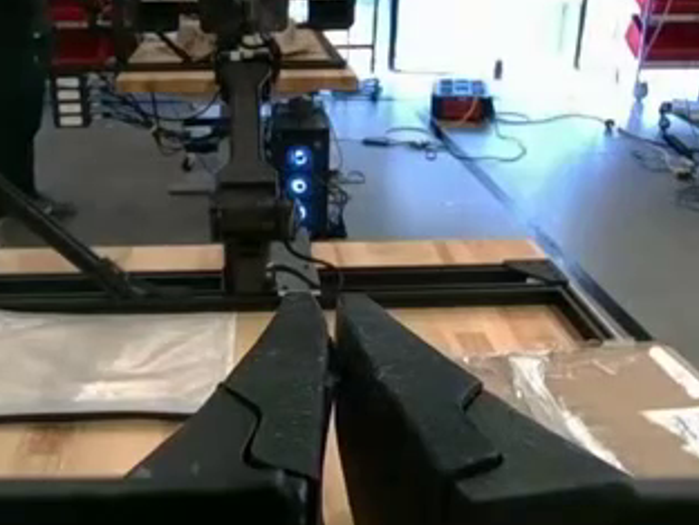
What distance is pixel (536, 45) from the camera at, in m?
It's 4.700 m away.
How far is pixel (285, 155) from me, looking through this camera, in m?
It's 2.832 m away.
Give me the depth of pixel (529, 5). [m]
Roughly 4.582 m from the viewpoint.
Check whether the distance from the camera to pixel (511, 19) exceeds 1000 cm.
No
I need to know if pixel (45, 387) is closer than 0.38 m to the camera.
No
